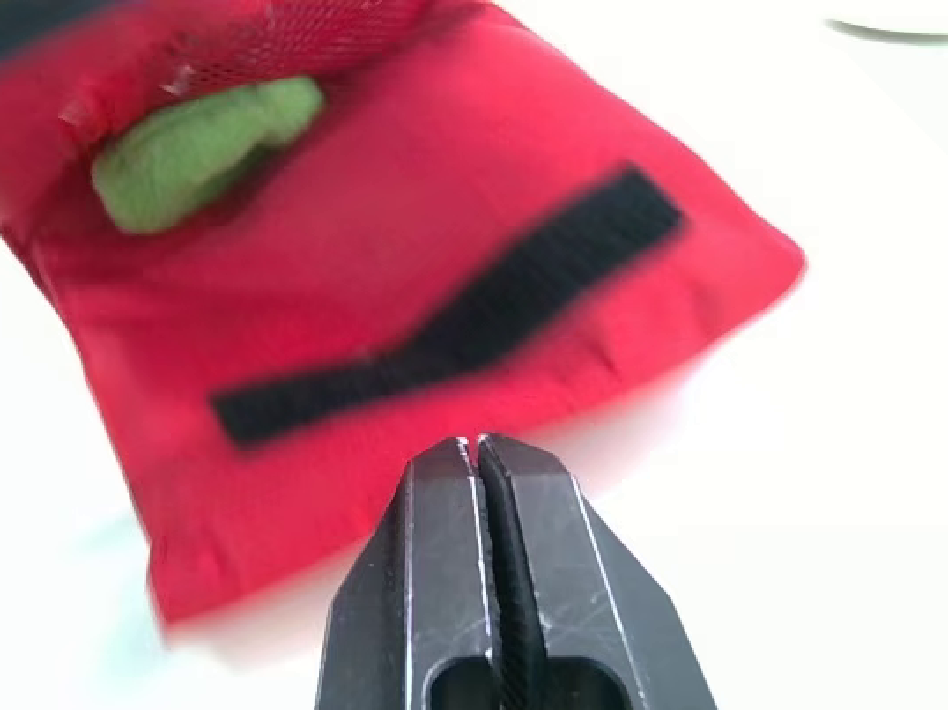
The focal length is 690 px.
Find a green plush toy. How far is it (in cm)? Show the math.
Location: (187, 154)
Edge pixels: (105, 206), (309, 79)
Size in the image = √((309 − 105)² + (206 − 79)²) = 240 px
True size ≈ 6.0 cm
Distance from the camera = focal length × true size / size in the image = 690 × 6.0 / 240 = 17.2 cm
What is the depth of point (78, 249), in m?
0.180
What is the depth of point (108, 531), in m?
0.175
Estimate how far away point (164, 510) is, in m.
0.143
